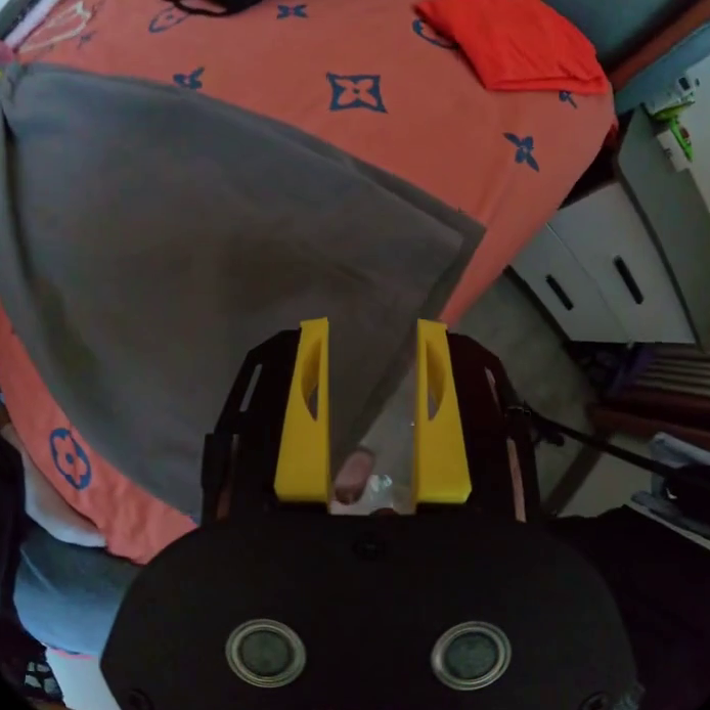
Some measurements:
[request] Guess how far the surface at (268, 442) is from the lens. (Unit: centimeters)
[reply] 7.3
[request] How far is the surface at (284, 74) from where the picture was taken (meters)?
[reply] 0.220
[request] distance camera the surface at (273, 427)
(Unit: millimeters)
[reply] 76
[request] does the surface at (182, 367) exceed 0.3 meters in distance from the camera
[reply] No.
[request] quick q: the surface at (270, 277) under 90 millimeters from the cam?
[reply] No.
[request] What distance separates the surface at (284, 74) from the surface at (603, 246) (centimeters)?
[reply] 73.8
